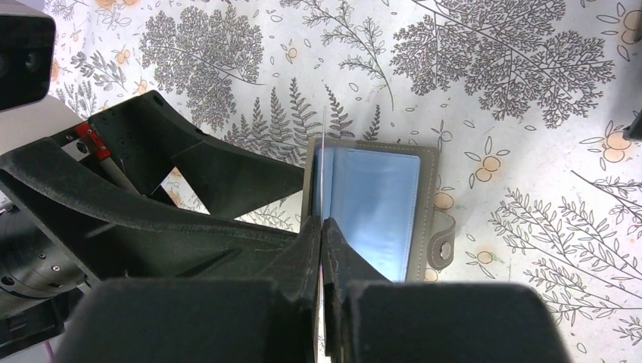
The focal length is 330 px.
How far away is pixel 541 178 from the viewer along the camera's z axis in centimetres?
18.6

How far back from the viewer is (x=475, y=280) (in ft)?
0.693

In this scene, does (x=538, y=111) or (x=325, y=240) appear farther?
(x=538, y=111)

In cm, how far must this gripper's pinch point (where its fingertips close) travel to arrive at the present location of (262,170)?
8.6

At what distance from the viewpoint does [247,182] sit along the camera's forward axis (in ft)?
0.730

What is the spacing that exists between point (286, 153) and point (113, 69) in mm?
239

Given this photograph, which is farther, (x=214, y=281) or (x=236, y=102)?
(x=236, y=102)

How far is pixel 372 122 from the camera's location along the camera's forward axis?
0.746ft

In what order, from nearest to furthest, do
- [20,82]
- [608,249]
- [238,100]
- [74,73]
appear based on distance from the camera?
[20,82] < [608,249] < [238,100] < [74,73]

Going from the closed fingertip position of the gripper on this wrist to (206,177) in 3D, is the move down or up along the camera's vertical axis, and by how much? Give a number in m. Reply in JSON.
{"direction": "up", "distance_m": 0.024}

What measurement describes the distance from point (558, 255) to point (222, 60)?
0.284 meters

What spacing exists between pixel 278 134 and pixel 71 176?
158 millimetres

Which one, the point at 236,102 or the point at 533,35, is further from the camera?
the point at 236,102

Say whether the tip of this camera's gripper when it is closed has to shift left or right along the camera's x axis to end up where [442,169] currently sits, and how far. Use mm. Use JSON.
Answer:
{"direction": "right", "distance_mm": 77}

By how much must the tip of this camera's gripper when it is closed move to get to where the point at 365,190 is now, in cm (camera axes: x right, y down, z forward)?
(2.7, -1.5, 5.8)

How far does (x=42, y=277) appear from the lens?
0.166 metres

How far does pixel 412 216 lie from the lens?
20.5 cm

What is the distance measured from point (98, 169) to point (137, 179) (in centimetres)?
1.9

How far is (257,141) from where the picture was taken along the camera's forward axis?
0.273 meters

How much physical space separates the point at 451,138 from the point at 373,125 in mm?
52

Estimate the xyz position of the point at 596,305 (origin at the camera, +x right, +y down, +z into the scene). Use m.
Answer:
(0.151, 0.067, 0.180)

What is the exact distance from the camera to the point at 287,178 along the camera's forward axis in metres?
0.223

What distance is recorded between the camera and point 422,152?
0.209 metres

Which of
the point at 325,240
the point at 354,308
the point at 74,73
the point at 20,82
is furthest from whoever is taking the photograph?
the point at 74,73

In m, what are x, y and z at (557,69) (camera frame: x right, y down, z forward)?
(0.128, -0.064, 0.178)

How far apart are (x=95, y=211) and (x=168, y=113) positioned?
0.355 feet

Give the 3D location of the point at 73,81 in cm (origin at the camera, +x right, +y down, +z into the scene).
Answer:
(-29.7, -12.4, 38.4)
